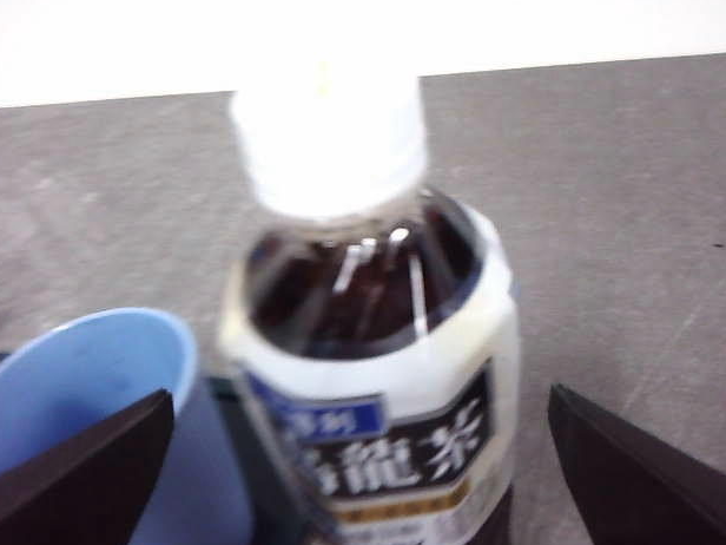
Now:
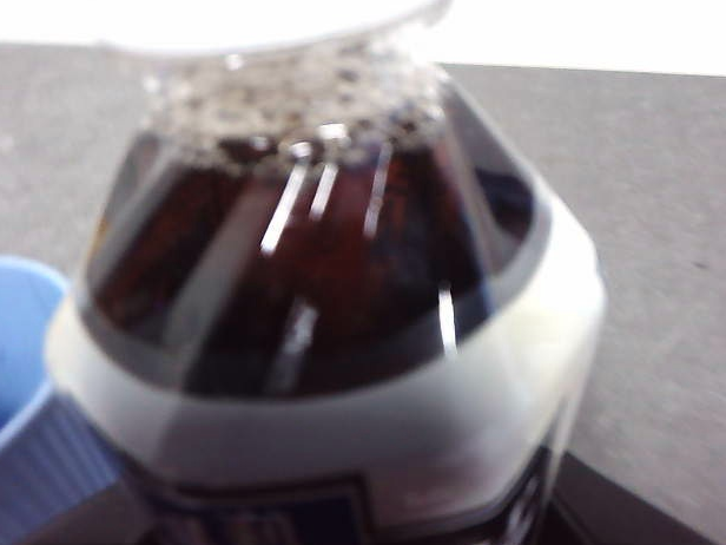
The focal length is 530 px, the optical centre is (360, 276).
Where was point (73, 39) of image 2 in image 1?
[133, 97]
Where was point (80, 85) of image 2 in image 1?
[145, 139]
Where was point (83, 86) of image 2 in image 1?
[147, 140]
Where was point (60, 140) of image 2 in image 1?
[135, 192]
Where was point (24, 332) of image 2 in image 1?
[146, 359]
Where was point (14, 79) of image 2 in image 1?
[88, 140]
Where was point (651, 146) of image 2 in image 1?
[670, 134]
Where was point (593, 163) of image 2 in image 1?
[614, 156]
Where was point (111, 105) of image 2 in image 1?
[173, 154]
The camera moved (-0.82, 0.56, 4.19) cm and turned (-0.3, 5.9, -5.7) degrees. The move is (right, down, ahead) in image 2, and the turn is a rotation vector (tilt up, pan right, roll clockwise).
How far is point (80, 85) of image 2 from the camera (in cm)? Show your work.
Match in image 1: (145, 139)
Lens distortion: small
Without the rotation = (145, 139) rotated by (0.3, -5.9, 5.7) degrees = (94, 105)
Shift in y = 105 − 85 = 20 px
Pixels from centre = 105 − 276 = -171 px
Depth = (focal length × move down − pixels from centre × move ahead) ÷ shift = (530 × 0.56 − (-171) × 4.19) ÷ 20 = (296.8 − (-716.49)) ÷ 20 = 1013.29 ÷ 20 = 50.7 cm
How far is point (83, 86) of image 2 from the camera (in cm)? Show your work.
Match in image 1: (147, 140)
Lens distortion: small
Without the rotation = (147, 140) rotated by (0.3, -5.9, 5.7) degrees = (96, 106)
Shift in y = 106 − 86 = 20 px
Pixels from centre = 106 − 276 = -170 px
Depth = (focal length × move down − pixels from centre × move ahead) ÷ shift = (530 × 0.56 − (-170) × 4.19) ÷ 20 = (296.8 − (-712.3)) ÷ 20 = 1009.1 ÷ 20 = 50.5 cm
